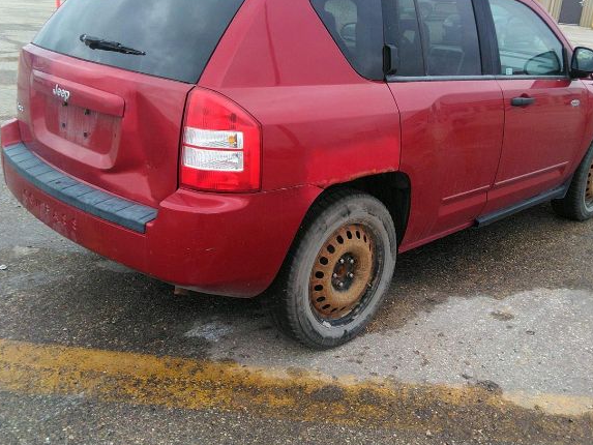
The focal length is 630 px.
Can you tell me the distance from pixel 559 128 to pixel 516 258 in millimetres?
913

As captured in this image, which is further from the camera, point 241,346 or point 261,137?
point 241,346

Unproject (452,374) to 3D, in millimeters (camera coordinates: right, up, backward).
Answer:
(728, -703, -2950)

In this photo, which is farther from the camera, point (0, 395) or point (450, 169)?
point (450, 169)

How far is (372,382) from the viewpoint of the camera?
9.39 feet

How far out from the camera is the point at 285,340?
3.15m

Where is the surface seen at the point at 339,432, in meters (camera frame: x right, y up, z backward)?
(0.17, -0.83, -2.54)

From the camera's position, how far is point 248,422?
2565 mm

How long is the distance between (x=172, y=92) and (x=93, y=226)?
682 mm

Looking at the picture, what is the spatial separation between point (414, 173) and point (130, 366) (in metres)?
1.62

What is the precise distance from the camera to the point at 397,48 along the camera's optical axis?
3.01 meters

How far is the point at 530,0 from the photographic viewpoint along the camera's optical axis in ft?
13.3

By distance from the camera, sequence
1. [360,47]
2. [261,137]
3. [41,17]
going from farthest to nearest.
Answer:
1. [41,17]
2. [360,47]
3. [261,137]

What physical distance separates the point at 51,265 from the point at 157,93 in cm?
170

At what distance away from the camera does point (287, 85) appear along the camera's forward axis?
256 cm

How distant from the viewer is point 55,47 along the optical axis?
10.2 feet

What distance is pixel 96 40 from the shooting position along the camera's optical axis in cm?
286

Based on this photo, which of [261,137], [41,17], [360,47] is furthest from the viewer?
[41,17]

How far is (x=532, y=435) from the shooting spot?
2.59 m

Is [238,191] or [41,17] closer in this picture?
[238,191]

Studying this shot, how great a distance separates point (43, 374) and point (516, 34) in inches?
128

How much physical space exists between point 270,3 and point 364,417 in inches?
69.3

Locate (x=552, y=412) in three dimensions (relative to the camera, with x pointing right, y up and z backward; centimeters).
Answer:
(110, -82, -274)
